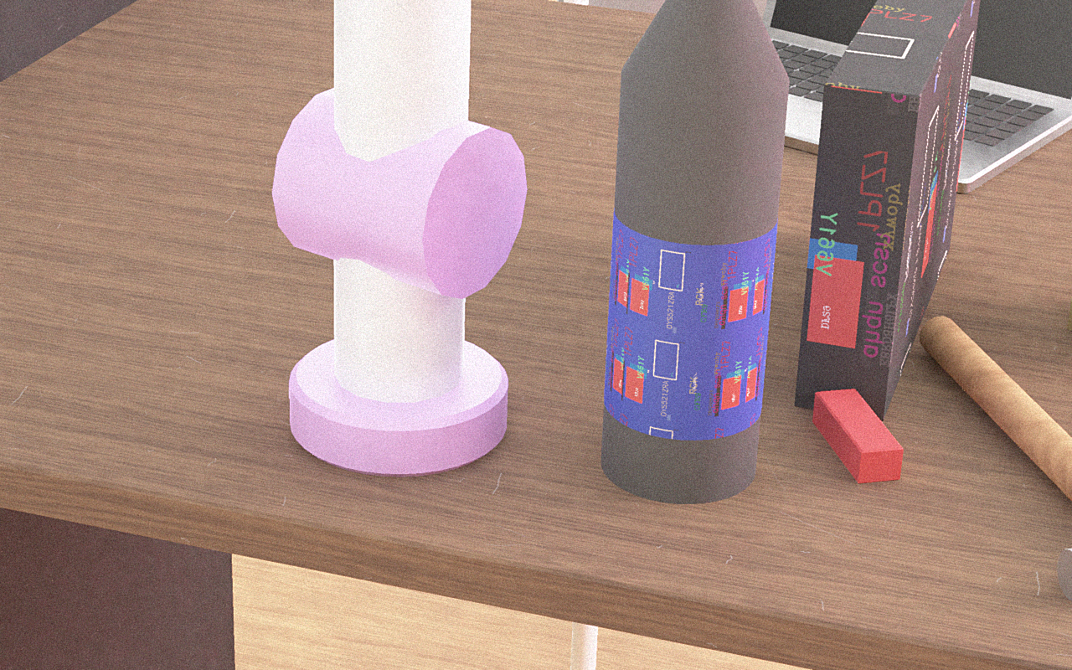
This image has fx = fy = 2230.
Q: How much is the distance from the block at (858, 436) to the box at (883, 194)? Reply in plain English.
A: 14 cm or so.
Q: Camera distance of the box at (883, 194)? Reply in plain English.
A: Around 127 cm.
Q: In three-dimensional space, how far apart are the surface at (1033, 47) and the surface at (673, 110)? Reply in plain English.
A: 77 cm
Q: Compute the depth of the block at (858, 436) in camera coordinates. Reply in plain English.
A: That's 126 cm.
Q: Looking at this photo, what's the depth of the surface at (598, 332)? Reply in plain English.
A: It's about 142 cm away.
Q: distance camera the surface at (799, 95)
Reply in plain English.
A: I'd estimate 181 cm.
